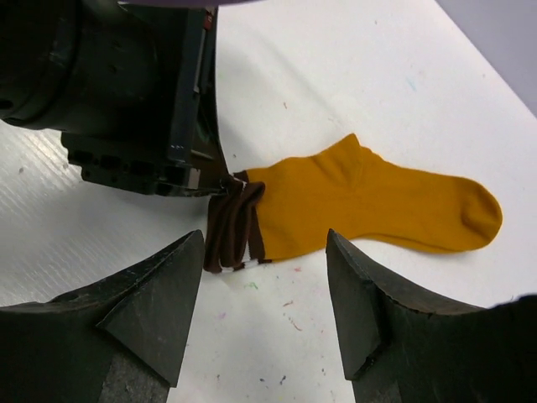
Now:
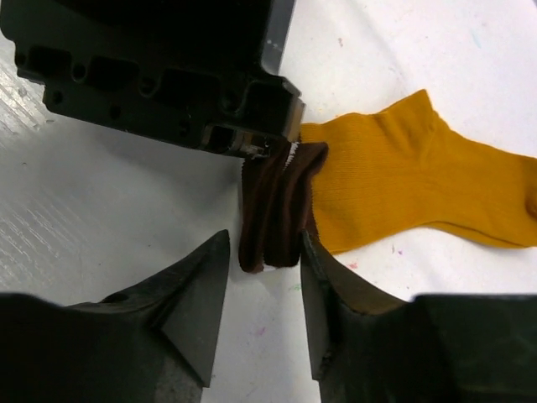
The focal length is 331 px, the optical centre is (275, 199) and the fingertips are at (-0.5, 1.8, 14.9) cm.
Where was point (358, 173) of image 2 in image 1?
[296, 200]
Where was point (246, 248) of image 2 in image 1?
[207, 256]
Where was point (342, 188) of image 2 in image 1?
[283, 212]
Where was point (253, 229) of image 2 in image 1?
[211, 243]
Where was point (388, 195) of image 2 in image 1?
[323, 215]
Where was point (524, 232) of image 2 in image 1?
[459, 239]
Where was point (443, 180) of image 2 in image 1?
[376, 201]
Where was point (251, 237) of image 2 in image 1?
[211, 248]
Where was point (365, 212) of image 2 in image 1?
[303, 229]
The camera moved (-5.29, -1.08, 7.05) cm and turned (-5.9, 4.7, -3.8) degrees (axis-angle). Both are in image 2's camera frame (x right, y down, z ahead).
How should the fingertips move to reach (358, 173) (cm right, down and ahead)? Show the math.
Match in image 1: (296, 200)
Lens distortion: small
Without the rotation = (296, 200) rotated by (5.9, -4.7, 3.8) degrees = (270, 166)
Disparity in x = 270 - 358 = -88 px
Pixels from centre = 270 - 275 = -5 px
Depth = (focal length * move right - pixels from centre * move ahead) / disparity = (331 * (-5.29) - (-5) * 7.05) / (-88) = (-1750.99 - (-35.25)) / (-88) = -1715.74 / (-88) = 19.5 cm
Right of the camera = (x - centre x) * depth / focal length = (358 - 275) * 19.5 / 331 = 4.9 cm
Down from the camera = (y - centre y) * depth / focal length = (173 - 199) * 19.5 / 331 = -1.5 cm
Offset = (right, down, depth) - fingertips = (4.9, -1.5, 19.5) - (-0.5, 1.8, 14.9) = (5.4, -3.3, 4.6) cm
Between the fingers? no
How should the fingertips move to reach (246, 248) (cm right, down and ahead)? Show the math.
Match in image 1: (207, 256)
Lens distortion: small
Without the rotation = (207, 256) rotated by (5.9, -4.7, 3.8) degrees = (177, 217)
Disparity in x = 177 - 246 = -69 px
Pixels from centre = 177 - 275 = -98 px
Depth = (focal length * move right - pixels from centre * move ahead) / disparity = (331 * (-5.29) - (-98) * 7.05) / (-69) = (-1750.99 - (-690.9)) / (-69) = -1060.09 / (-69) = 15.4 cm
Right of the camera = (x - centre x) * depth / focal length = (246 - 275) * 15.4 / 331 = -1.3 cm
Down from the camera = (y - centre y) * depth / focal length = (248 - 199) * 15.4 / 331 = 2.3 cm
Offset = (right, down, depth) - fingertips = (-1.3, 2.3, 15.4) - (-0.5, 1.8, 14.9) = (-0.8, 0.5, 0.5) cm
Between the fingers? yes
